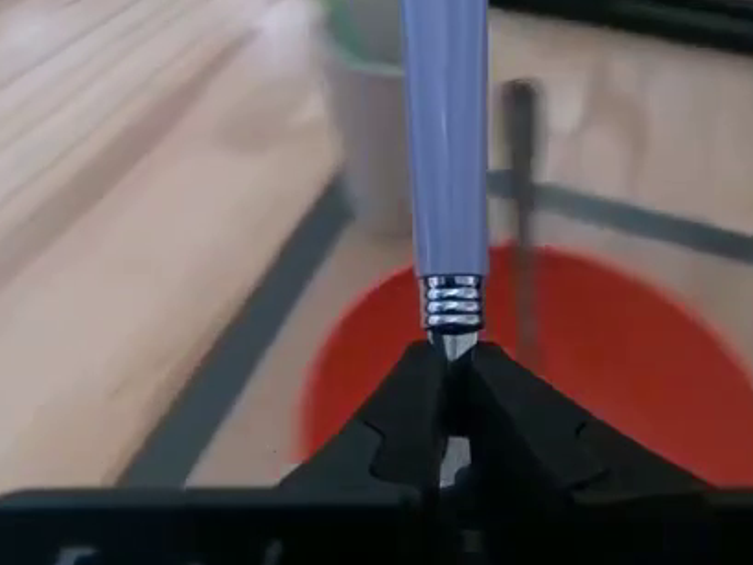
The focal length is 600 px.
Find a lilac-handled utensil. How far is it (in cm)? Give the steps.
Location: (442, 109)
Edges: (409, 147), (486, 147)
Span in pixels = 486 - 409 = 77 px
True span ≈ 1.4 cm
Distance = focal length × true span / span in pixels = 600 × 1.4 / 77 = 10.9 cm
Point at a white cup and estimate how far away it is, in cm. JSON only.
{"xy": [359, 100], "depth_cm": 26.7}
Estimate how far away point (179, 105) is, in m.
0.414
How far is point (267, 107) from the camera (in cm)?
41.6
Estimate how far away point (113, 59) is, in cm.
45.1
